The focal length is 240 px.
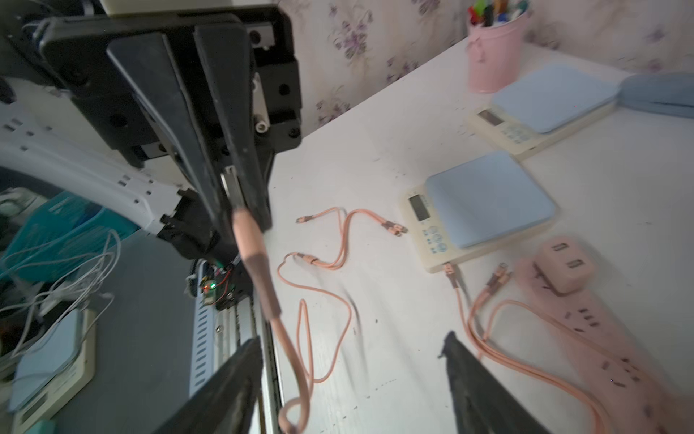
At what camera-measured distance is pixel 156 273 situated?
0.549 meters

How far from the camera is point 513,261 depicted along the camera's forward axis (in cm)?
31.1

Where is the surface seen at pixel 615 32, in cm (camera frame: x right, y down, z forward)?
(46.3, -29.8, 42.2)

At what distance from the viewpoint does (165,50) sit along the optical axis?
95 mm

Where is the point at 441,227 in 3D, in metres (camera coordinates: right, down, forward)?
(0.132, 0.015, 0.347)

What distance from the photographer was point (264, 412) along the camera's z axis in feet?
1.039

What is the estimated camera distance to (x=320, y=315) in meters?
0.361

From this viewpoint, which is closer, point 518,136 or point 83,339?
point 518,136

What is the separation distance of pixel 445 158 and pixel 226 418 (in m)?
0.453

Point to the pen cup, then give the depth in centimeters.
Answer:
[496, 53], 43.9 centimeters

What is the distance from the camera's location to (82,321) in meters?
0.511

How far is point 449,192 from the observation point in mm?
361

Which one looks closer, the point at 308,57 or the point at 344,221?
the point at 344,221

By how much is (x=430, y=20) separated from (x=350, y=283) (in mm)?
680

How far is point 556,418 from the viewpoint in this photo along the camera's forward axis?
0.225 meters

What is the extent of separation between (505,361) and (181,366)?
18.37 inches

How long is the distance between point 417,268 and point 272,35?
306 millimetres
